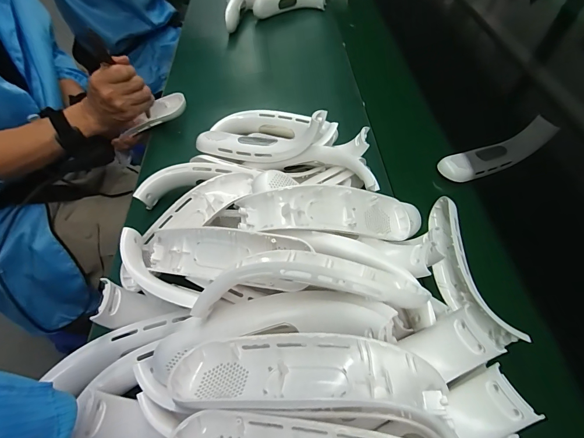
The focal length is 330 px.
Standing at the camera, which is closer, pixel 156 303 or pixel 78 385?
pixel 78 385

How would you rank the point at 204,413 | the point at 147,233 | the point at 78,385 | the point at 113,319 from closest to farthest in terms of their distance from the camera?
the point at 204,413, the point at 78,385, the point at 113,319, the point at 147,233

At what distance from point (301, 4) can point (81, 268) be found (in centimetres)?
85.1

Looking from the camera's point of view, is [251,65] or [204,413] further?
[251,65]

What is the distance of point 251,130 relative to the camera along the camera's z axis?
0.551 meters

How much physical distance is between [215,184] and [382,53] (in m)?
1.070

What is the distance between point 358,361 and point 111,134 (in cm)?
58.3

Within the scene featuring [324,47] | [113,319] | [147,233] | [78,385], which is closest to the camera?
[78,385]

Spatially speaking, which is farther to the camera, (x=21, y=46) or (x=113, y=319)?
(x=21, y=46)

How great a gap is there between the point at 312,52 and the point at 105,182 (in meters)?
0.555

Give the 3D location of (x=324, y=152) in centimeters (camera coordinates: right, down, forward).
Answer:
(4.2, -8.7, 43.2)

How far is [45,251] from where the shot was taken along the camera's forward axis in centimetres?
62.0

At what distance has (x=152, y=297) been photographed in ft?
1.179

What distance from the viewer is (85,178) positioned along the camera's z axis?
67.3 centimetres

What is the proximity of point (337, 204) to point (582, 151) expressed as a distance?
2.447ft

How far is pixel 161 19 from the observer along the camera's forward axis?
1.136 meters

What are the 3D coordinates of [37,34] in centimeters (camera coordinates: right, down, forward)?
(-45.9, -33.3, 59.4)

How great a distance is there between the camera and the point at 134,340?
0.316 m

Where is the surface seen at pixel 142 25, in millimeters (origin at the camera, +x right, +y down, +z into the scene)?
(-475, -615, 1050)

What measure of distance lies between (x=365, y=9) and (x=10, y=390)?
4.352 ft

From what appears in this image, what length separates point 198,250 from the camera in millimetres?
343

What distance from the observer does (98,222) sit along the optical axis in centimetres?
64.0

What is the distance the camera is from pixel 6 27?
0.567 meters
